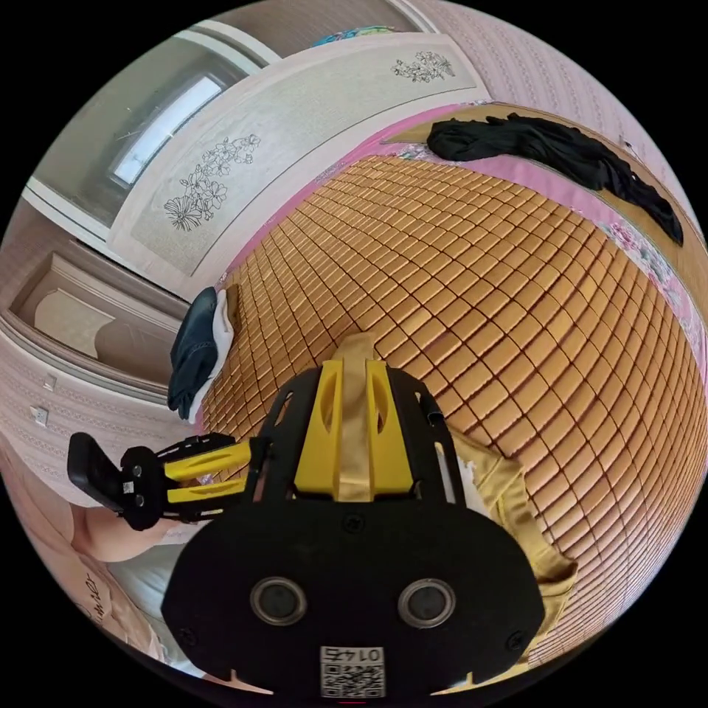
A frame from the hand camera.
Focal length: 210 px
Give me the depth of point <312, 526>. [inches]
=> Roughly 1.7 inches
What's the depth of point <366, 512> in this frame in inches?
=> Roughly 1.8 inches
